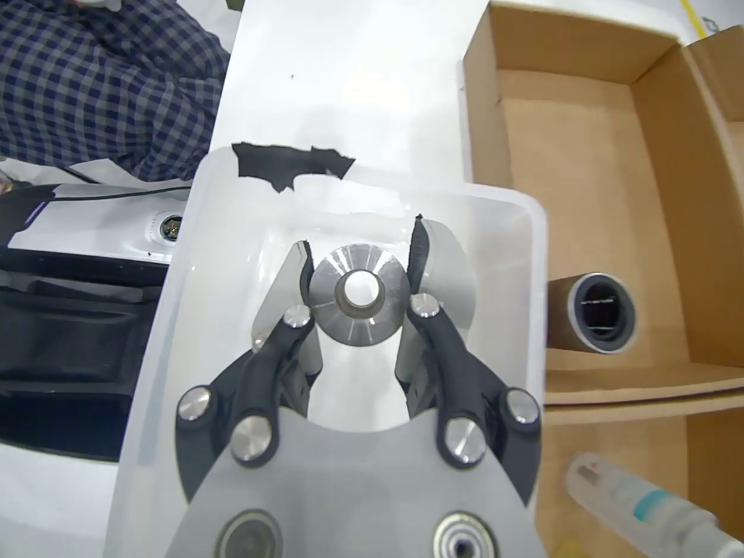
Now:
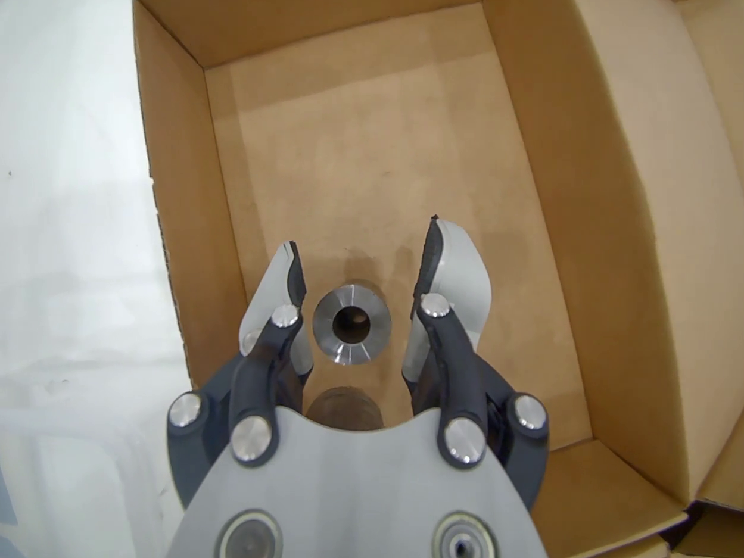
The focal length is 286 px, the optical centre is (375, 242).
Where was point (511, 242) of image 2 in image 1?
[645, 220]
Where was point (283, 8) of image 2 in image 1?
[541, 49]
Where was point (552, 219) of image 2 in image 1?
[670, 211]
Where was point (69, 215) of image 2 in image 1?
[343, 119]
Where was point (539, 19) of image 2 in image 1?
[678, 100]
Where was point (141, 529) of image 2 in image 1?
[329, 385]
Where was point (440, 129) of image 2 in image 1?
[607, 144]
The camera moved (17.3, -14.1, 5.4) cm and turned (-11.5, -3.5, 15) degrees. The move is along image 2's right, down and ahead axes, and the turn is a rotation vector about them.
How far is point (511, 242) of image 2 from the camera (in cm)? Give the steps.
In image 1: (645, 220)
Lens distortion: too large to triangulate
Depth by eye: about 17.9 cm
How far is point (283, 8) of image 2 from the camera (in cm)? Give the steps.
In image 1: (541, 49)
Lens distortion: too large to triangulate
Depth by eye: about 16.2 cm
